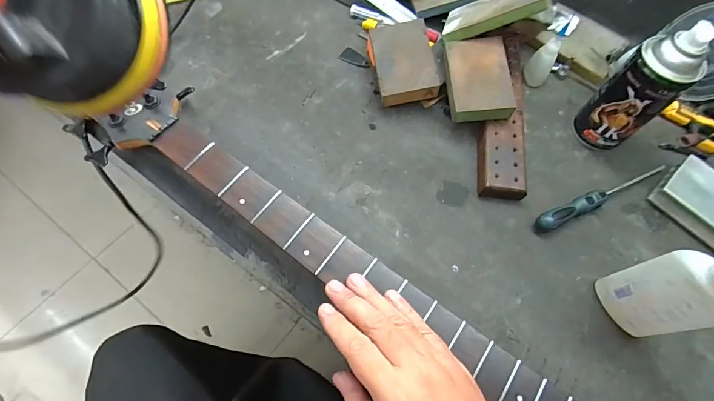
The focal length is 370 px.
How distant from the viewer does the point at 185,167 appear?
0.368 metres

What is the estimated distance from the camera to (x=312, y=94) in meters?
0.480

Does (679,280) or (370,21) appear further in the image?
(370,21)

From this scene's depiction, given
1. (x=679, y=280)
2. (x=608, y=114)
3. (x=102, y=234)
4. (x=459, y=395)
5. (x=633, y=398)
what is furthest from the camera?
(x=102, y=234)

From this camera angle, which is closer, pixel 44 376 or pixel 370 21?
pixel 370 21

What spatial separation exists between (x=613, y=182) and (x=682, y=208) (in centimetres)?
7.3

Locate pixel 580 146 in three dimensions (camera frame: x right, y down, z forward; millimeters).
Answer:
(287, -70, 474)

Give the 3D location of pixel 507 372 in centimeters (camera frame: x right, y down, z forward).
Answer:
(13.0, 14.9, 32.0)

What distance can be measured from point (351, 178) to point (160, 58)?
9.10 inches

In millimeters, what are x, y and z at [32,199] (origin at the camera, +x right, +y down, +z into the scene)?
(-1091, -3, 1242)

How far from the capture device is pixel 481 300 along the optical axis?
377 mm

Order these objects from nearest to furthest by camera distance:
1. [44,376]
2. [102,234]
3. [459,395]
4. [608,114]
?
1. [459,395]
2. [608,114]
3. [44,376]
4. [102,234]

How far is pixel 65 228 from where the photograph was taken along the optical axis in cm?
117.7

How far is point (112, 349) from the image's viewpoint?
547 mm

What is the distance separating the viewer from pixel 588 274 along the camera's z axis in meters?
0.396

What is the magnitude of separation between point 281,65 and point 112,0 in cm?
30.1

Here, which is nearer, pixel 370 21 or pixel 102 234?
pixel 370 21

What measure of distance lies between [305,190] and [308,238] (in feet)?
0.280

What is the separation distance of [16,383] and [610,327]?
4.339 ft

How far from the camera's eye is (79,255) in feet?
3.709

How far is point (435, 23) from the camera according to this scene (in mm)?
537

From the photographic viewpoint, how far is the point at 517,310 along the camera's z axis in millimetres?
376

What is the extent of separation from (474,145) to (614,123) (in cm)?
15.7
